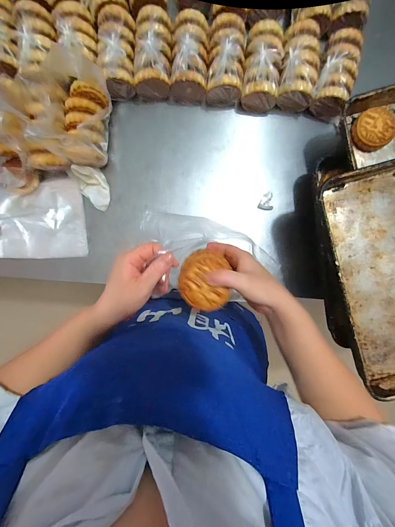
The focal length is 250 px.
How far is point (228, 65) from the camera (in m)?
0.503
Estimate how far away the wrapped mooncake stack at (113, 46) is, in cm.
52.8
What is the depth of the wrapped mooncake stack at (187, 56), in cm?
53.8
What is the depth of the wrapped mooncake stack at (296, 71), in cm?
55.3
